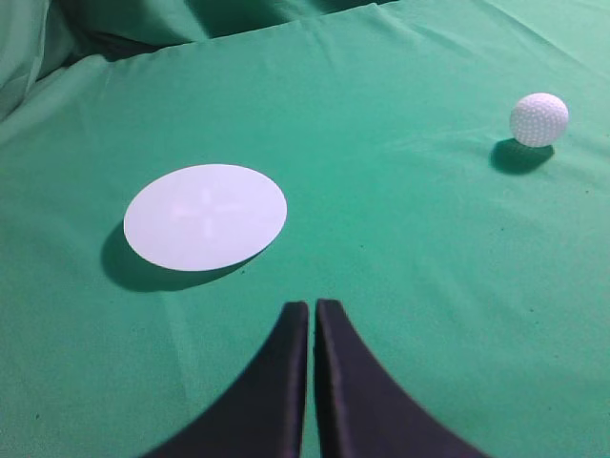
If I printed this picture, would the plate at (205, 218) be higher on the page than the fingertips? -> yes
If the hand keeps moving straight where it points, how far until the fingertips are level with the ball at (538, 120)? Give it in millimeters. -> 245
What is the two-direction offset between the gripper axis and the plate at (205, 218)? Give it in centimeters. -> left 7.8 / down 5.5
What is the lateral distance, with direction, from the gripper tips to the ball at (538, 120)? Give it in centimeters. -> right 16.6
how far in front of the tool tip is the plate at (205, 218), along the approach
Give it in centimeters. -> 22.2
